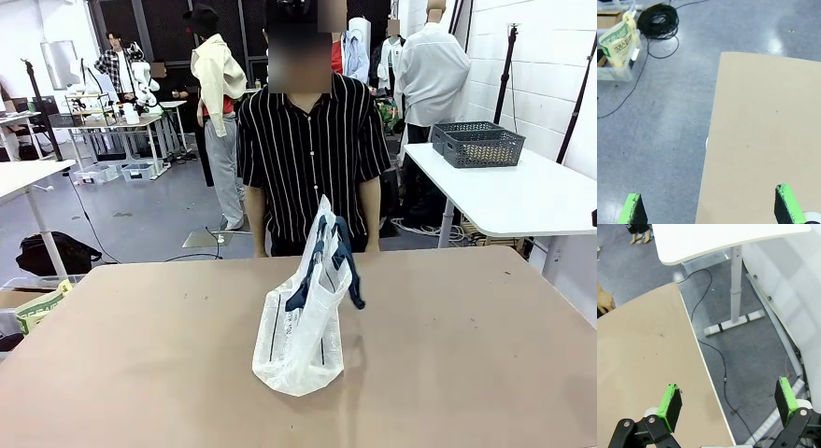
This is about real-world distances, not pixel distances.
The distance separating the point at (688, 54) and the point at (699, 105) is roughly 0.45 m.
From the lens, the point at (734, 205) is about 0.40 m away.
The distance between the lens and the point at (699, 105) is 1.57 m.
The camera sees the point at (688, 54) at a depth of 1.77 m.
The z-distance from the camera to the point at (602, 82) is 1.77 m.
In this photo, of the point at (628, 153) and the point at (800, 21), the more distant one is the point at (800, 21).
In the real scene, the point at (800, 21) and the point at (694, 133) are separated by 1.30 m, point to point.
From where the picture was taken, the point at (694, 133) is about 1.49 m away.
